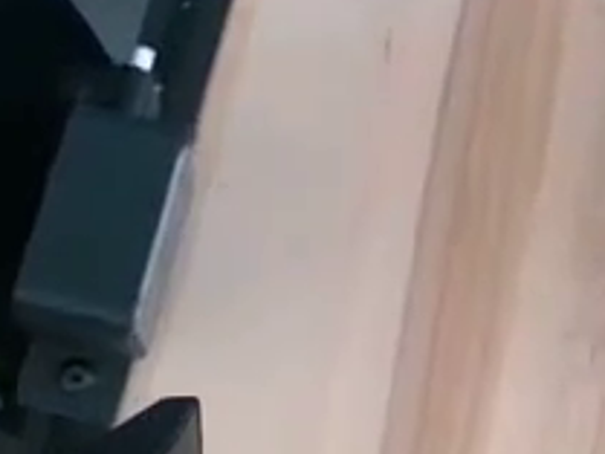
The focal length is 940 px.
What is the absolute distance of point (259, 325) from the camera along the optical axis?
24.7 cm

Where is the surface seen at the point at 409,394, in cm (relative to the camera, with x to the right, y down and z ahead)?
(2.9, 4.5, 25.0)

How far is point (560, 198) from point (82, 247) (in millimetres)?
144

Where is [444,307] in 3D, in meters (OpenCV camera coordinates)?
(0.039, 0.022, 0.257)

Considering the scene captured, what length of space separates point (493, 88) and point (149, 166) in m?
0.12

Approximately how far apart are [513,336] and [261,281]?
72 millimetres

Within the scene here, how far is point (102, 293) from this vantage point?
0.19 metres

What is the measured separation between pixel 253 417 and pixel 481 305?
0.07m

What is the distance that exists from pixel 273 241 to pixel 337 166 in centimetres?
2.8

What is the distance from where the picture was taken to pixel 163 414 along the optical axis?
4.00 inches

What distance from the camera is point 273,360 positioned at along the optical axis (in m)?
0.24

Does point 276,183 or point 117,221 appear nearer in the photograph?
point 117,221

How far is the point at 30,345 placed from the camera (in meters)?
0.23

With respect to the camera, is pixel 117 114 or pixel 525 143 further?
pixel 525 143

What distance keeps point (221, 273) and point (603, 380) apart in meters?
0.11

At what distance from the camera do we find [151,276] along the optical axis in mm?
193

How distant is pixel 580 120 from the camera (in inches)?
10.91

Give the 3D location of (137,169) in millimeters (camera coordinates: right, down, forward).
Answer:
(-33, -11, 194)

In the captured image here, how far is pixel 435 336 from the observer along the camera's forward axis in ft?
0.83

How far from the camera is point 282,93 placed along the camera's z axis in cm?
26.2
